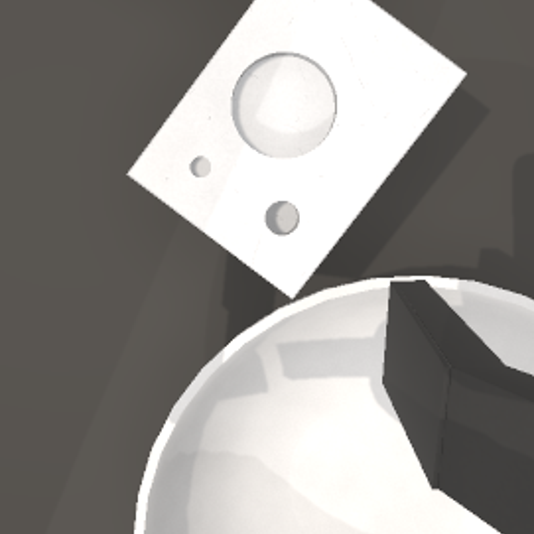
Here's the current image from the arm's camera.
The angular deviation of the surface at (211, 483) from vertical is 45°.
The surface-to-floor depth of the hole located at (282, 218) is 0.4 inches.
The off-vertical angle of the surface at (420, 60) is 90°.
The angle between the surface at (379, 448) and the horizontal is 0°.
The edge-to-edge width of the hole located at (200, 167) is 0.2 inches.
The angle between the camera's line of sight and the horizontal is 84°.
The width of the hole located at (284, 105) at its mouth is 1.1 inches.
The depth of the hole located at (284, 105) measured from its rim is 0.2 inches.
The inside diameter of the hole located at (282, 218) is 0.4 inches.
